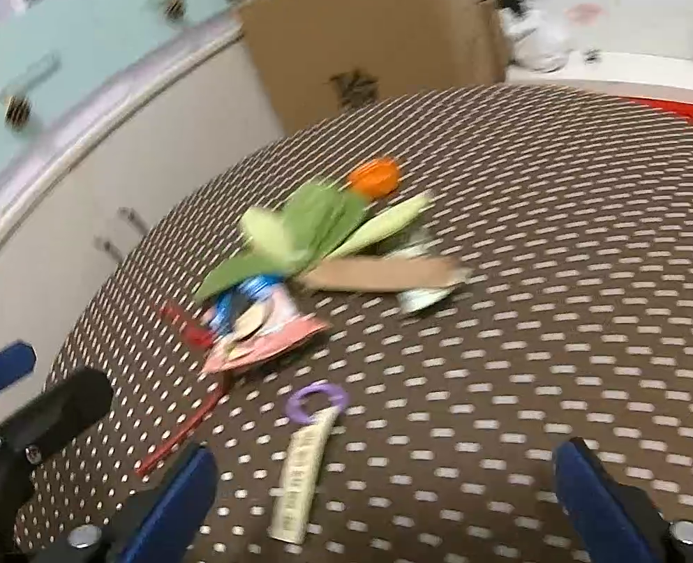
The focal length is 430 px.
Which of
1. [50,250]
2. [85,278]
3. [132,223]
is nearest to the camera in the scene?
[50,250]

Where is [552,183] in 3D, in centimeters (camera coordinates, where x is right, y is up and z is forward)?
(12.0, 6.1, 23.1)

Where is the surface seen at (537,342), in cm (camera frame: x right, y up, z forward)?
(7.9, -2.5, 16.5)

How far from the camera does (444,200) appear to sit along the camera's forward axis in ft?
0.824

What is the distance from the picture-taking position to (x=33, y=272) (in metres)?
0.540

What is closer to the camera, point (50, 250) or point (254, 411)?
point (254, 411)

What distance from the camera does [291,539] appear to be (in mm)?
140

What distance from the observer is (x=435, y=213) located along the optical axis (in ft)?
0.804

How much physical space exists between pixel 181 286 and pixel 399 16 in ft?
2.252

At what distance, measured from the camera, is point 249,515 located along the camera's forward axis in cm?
15.4

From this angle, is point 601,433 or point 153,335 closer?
point 601,433

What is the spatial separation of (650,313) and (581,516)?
0.372 ft

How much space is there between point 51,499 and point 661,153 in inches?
17.72

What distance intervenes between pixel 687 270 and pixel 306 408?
193 mm

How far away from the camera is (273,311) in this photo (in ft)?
0.666

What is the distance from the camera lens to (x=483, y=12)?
0.948 m

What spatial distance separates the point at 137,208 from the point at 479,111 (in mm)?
619

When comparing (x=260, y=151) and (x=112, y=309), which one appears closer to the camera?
(x=112, y=309)

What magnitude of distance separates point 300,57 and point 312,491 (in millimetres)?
902

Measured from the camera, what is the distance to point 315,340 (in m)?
0.208

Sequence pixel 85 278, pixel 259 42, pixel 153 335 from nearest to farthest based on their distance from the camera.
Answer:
pixel 153 335, pixel 85 278, pixel 259 42

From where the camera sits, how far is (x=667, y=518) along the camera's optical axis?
9.7 centimetres

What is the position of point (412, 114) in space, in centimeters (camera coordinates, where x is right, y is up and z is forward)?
(5.4, 14.5, 34.7)
